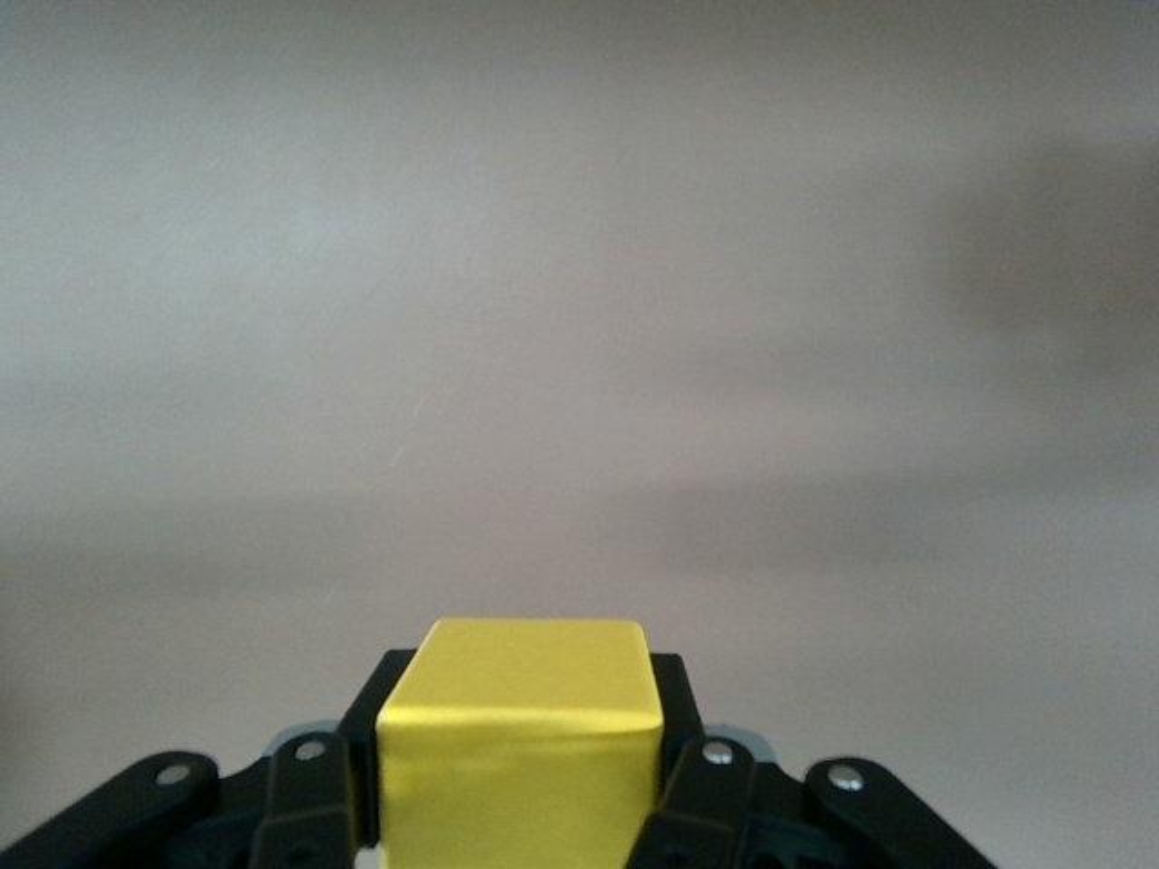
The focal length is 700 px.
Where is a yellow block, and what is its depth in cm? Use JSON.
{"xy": [520, 725], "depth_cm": 11.6}
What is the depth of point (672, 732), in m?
0.123
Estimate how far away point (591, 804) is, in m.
0.117
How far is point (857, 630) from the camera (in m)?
0.439
